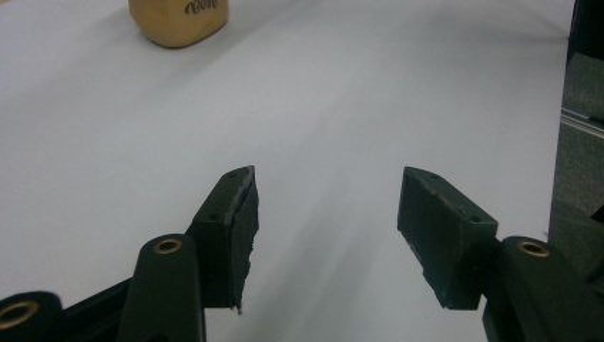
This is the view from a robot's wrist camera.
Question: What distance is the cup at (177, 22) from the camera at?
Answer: about 25.1 cm

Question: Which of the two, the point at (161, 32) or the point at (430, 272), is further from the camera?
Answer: the point at (161, 32)

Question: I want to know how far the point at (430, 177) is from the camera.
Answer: about 9.3 cm

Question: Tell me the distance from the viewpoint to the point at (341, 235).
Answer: about 18.6 cm

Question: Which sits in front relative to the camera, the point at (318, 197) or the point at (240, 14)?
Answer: the point at (318, 197)

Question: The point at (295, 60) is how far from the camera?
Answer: about 27.3 cm

